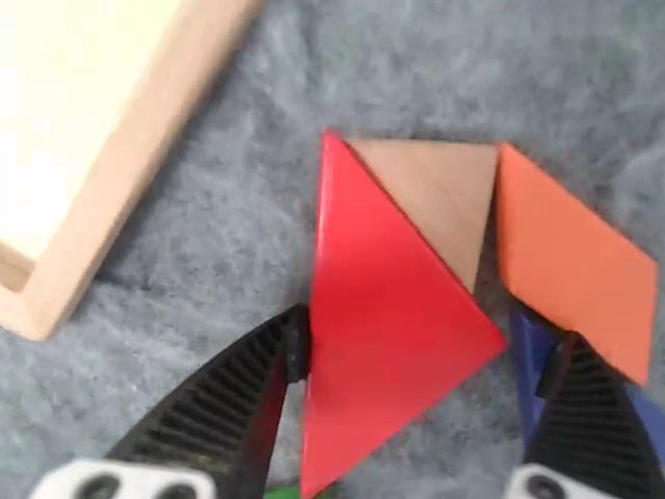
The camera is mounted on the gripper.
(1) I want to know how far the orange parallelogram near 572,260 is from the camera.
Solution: The distance between the lens and the orange parallelogram near 572,260 is 0.108 metres.
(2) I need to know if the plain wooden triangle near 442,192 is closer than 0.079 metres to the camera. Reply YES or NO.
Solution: NO
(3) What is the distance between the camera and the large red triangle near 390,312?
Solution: From where the picture was taken, the large red triangle near 390,312 is about 0.107 metres away.
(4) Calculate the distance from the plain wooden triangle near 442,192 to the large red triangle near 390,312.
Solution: From the plain wooden triangle near 442,192 to the large red triangle near 390,312 it is 0.029 metres.
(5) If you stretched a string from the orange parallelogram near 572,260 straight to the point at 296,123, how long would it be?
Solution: The Euclidean distance from the orange parallelogram near 572,260 to the point at 296,123 measures 0.069 metres.
